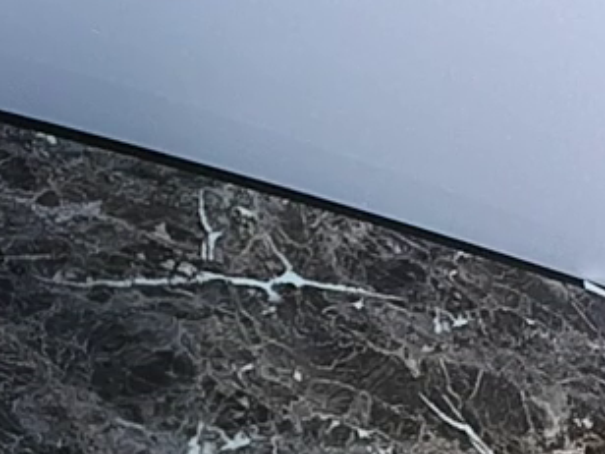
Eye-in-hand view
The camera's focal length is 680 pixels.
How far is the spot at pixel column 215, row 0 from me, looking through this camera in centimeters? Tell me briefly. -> Maybe 46.8 centimetres.
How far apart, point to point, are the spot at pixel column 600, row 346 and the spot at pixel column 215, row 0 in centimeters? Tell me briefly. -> roughly 50.3 centimetres
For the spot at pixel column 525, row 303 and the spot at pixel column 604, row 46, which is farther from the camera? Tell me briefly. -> The spot at pixel column 525, row 303 is farther.
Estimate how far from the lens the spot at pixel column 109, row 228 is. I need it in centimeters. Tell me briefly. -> The depth is 46.2 centimetres.
